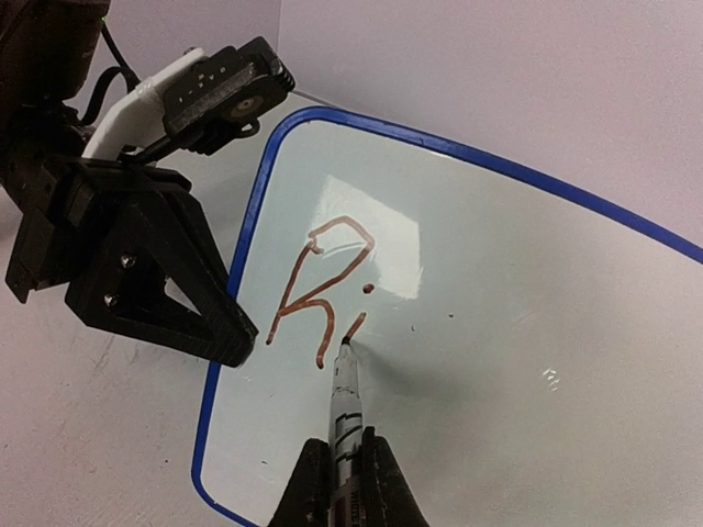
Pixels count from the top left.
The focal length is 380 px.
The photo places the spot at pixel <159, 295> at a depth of 17 cm.
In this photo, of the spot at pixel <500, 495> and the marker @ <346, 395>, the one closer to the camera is the marker @ <346, 395>.
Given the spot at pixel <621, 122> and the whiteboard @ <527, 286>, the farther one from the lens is the spot at pixel <621, 122>.
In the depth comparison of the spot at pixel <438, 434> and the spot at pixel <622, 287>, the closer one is the spot at pixel <622, 287>.
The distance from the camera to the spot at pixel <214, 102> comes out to 13 cm.
